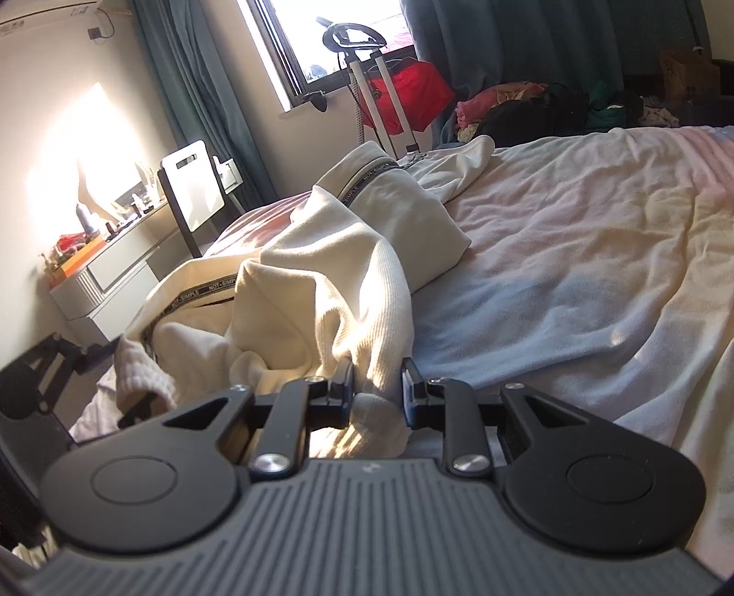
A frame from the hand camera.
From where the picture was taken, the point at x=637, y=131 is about 44.1 cm away.
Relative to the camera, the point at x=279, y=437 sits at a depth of 6.6 cm.
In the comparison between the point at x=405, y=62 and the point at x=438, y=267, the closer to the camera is the point at x=438, y=267.
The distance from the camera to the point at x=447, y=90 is 113.5 cm.
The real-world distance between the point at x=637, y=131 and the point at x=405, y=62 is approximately 95.1 cm.
